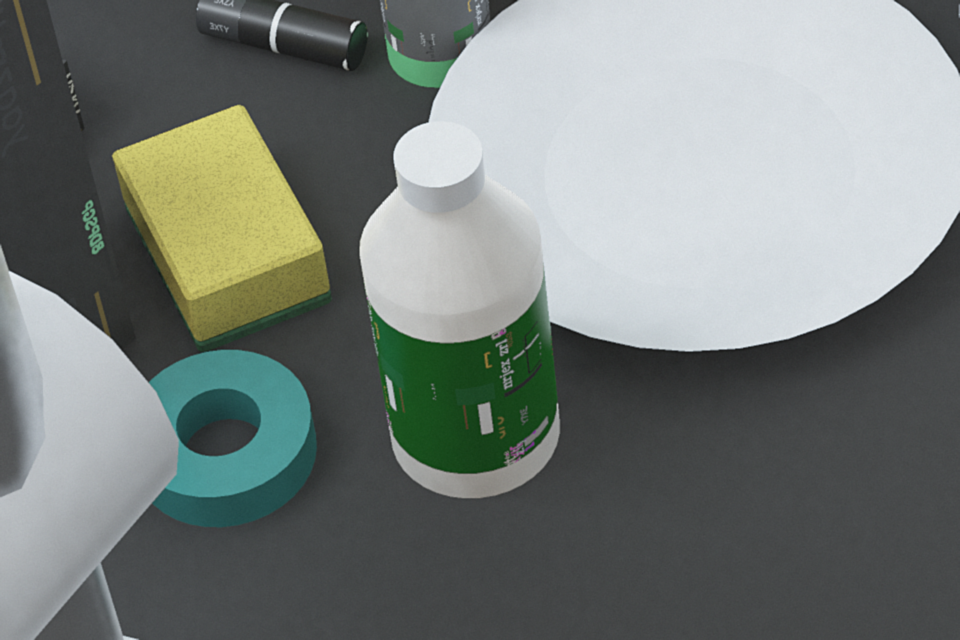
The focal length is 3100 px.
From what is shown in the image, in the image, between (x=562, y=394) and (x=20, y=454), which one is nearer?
(x=20, y=454)

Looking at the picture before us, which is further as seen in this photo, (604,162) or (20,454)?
(604,162)

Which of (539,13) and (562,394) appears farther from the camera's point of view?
(539,13)

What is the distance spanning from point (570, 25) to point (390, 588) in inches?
10.85

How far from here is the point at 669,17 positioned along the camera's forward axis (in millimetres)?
1279

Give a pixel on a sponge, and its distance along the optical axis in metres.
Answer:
(222,228), 1.193 metres

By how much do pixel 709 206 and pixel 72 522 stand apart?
1.314ft

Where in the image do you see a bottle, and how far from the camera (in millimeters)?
[460, 320], 1065 millimeters

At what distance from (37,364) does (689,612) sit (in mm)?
312

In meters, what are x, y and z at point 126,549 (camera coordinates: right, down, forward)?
(-0.130, 0.085, 1.143)

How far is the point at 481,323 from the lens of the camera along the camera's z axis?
106.9cm

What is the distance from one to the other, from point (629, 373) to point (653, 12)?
0.593 feet

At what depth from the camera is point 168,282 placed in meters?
1.21

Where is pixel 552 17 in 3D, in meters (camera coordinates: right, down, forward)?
(0.030, -0.124, 1.275)

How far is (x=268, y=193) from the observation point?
1.20m

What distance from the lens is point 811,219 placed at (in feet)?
3.98

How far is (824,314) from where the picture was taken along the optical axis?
1159 millimetres

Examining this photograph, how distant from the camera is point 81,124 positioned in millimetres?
1277

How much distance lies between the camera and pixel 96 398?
898mm
